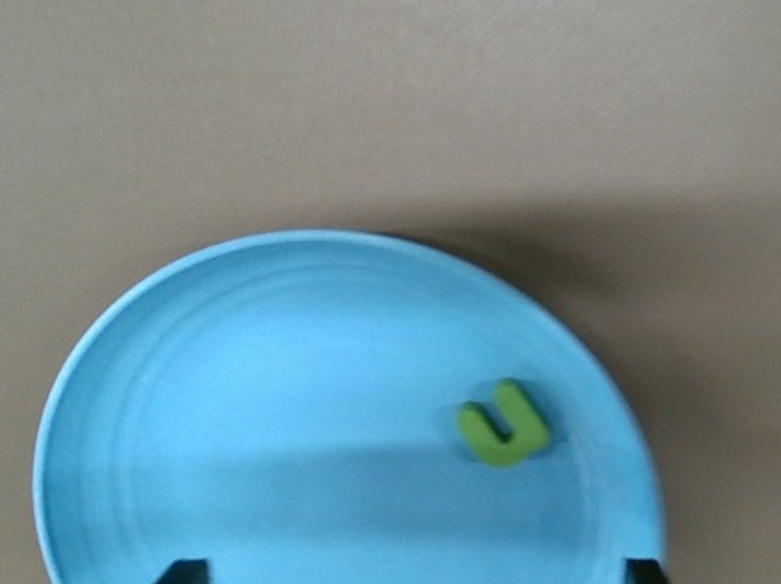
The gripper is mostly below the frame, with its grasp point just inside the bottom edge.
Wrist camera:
[request] In the gripper's own coordinates, how far up or down is the blue plate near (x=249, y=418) from its approach axis? Measure in centimeters. Tell me briefly.
[reply] Moving 1.9 cm up aligns it.
[request] Quick check: fingertips to the blue plate, along the approach axis, how far? Measure in centimeters. Tell me briefly.
[reply] 7.2 cm more.
[request] The blue plate, left or right of the fingertips, and how much? Measure in centimeters. Tell me briefly.
[reply] Close to 6.0 cm left.
